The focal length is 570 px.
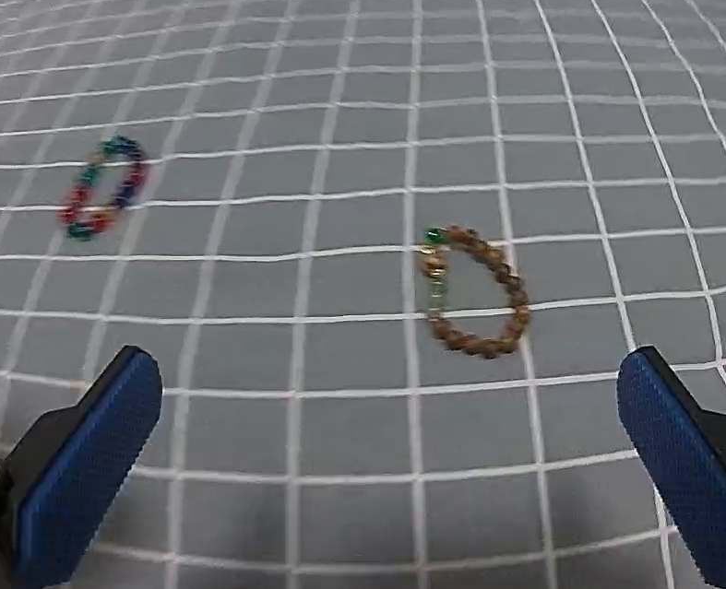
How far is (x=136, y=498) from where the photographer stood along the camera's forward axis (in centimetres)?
22.1

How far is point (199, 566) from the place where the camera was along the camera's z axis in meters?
0.206

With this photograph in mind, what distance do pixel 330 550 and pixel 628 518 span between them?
12.0 cm

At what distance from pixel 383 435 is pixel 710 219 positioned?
0.207 meters

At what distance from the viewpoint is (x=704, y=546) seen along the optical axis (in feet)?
0.240

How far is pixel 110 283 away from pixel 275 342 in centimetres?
9.7

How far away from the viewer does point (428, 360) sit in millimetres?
246

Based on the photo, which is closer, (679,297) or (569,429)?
(569,429)

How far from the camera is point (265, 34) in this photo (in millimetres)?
389

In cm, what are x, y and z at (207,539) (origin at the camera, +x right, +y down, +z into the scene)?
(-6.4, 10.2, 21.2)

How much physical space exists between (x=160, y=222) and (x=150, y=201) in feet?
0.064

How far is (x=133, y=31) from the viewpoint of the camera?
0.408 m

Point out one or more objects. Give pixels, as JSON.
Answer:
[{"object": "multicoloured bracelet", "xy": [106, 188]}, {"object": "brown bracelet", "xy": [475, 291]}]

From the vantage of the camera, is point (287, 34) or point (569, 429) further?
point (287, 34)

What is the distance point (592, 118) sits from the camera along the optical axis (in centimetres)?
31.7

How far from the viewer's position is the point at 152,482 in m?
0.224

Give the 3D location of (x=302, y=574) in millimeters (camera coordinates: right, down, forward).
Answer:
(-25, 112, 205)

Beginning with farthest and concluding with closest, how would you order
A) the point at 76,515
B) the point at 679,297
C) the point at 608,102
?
1. the point at 608,102
2. the point at 679,297
3. the point at 76,515
